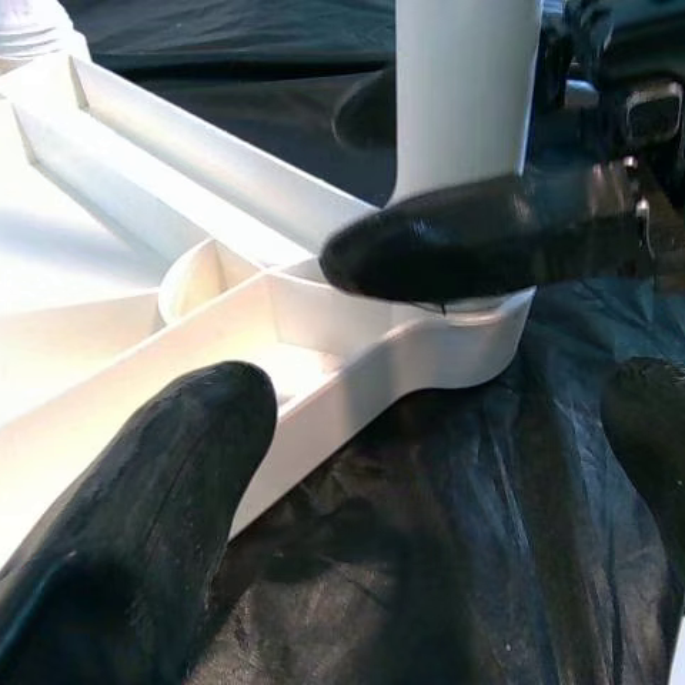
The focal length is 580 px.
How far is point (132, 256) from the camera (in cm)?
22.6
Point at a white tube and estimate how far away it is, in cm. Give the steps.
Location: (464, 50)
Edges: (397, 99), (530, 101)
Apparent size = √((530 - 397)² + (101 - 99)²) = 133 px
Real size ≈ 3.2 cm
Distance = focal length · real size / apparent size = 580 · 3.2 / 133 = 14.0 cm
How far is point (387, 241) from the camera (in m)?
0.130
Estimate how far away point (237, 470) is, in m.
0.085
